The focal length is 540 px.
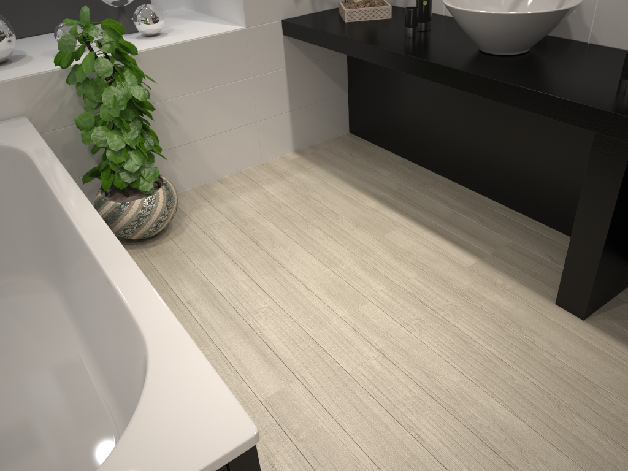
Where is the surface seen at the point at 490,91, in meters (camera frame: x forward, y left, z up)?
(2.12, -0.69, 0.49)

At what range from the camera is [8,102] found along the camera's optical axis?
2.51 meters

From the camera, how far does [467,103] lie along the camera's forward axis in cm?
285

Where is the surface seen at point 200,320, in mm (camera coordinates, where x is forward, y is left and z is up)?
(2282, 475, -432)

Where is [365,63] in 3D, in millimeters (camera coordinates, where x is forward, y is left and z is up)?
(3412, -325, 968)

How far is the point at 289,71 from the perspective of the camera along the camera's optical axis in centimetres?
333

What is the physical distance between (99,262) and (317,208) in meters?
1.60

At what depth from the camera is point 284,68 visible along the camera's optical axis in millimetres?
3304

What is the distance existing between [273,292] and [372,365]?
1.96 feet

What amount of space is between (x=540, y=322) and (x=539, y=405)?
1.36 feet

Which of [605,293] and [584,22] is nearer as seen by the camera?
[605,293]

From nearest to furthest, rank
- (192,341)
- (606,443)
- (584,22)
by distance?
(192,341)
(606,443)
(584,22)

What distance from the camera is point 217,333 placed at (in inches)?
86.9

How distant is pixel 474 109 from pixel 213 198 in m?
1.52

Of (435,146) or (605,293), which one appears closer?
(605,293)

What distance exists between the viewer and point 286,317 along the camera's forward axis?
2.27 m

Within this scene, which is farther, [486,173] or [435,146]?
[435,146]

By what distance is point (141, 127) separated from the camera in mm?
2647

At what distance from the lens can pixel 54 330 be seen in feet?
7.30

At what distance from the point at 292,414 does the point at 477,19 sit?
1659mm

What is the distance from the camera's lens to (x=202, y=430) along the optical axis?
40.6 inches

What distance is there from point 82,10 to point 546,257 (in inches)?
92.1

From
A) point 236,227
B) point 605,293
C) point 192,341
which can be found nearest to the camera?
point 192,341
